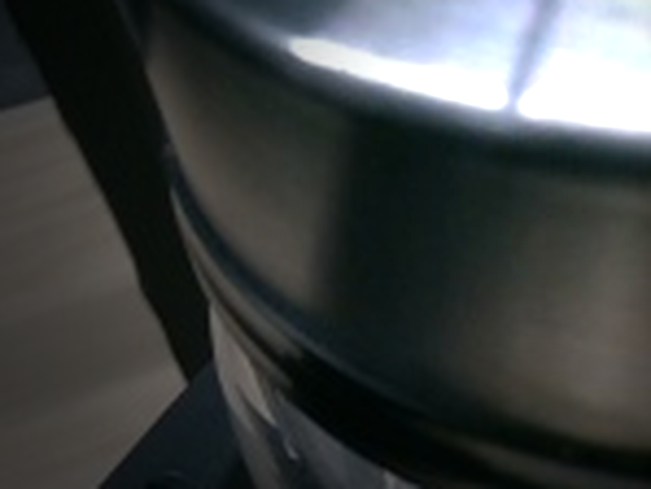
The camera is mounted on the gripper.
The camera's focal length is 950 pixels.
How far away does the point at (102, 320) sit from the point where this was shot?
Roughly 321 mm
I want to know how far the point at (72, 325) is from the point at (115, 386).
Roughly 35 mm
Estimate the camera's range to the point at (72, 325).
Roughly 322 mm
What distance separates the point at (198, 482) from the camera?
Roughly 77 mm
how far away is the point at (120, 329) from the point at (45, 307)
Roughly 30 mm
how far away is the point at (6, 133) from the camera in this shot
Roughly 416 mm
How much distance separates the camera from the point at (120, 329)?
Roughly 317 mm
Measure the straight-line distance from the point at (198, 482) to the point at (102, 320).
Roughly 251 mm
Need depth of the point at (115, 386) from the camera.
Roughly 297 mm
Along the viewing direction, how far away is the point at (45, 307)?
Roughly 331 mm
